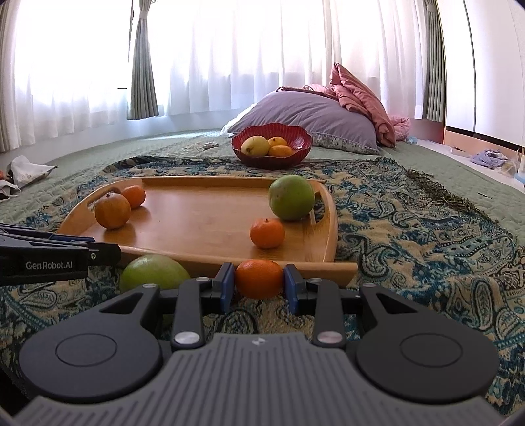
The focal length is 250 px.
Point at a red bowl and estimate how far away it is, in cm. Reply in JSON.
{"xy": [299, 141], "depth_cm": 66.1}
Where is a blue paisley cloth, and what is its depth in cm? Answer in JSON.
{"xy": [416, 240], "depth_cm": 26.6}
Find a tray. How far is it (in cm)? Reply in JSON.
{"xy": [197, 221], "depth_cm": 31.6}
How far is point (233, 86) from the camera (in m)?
1.611
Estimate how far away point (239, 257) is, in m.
0.243
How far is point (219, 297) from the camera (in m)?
0.090
